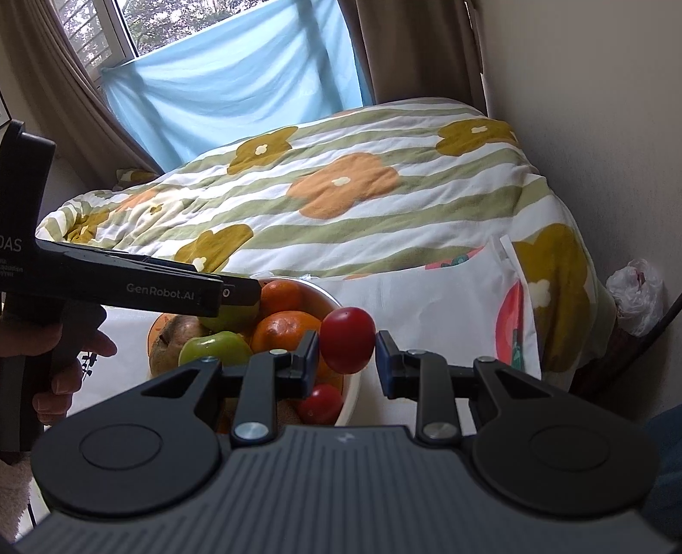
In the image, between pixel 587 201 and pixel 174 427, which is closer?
pixel 174 427

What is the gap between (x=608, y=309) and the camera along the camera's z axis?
0.448 m

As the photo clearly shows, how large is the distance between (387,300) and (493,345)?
0.106 meters

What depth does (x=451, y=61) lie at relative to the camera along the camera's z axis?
1.062 meters

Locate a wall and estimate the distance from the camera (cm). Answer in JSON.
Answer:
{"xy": [599, 105], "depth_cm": 46.4}

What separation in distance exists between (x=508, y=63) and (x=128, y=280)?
47.18 inches

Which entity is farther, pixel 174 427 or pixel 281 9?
pixel 281 9

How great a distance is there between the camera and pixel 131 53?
3.531ft

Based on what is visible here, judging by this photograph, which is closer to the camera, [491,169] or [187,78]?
[491,169]

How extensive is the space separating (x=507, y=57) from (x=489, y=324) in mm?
1054

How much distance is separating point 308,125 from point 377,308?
3.315ft

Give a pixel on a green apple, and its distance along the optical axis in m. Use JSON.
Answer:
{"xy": [214, 348], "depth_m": 0.193}

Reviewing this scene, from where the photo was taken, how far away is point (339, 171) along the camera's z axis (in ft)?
2.764

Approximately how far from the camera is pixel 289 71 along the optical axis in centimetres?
126.6

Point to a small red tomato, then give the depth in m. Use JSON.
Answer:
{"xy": [320, 404], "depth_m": 0.201}

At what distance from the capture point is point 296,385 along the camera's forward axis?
0.324ft

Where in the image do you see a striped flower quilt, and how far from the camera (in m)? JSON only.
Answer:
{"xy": [341, 191], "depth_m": 0.773}

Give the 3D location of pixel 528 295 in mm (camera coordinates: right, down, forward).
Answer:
(141, 15, 213)

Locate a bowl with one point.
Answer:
(333, 304)

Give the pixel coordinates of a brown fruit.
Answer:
[177, 341]

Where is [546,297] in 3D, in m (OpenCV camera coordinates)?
(0.317, 0.035, 0.423)

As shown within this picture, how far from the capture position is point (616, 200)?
0.523 metres

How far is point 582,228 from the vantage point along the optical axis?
71.3cm
